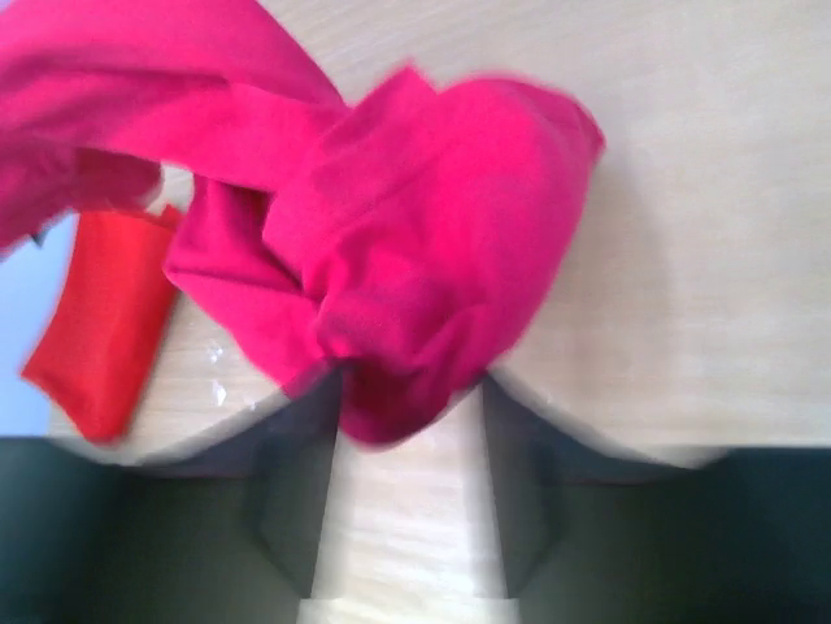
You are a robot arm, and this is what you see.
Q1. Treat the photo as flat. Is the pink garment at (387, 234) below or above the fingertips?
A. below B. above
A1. B.

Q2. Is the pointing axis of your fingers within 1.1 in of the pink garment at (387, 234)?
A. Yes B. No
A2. A.

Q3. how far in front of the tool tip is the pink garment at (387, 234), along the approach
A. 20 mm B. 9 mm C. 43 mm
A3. C.

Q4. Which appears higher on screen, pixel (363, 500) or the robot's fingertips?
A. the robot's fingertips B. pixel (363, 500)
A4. A.

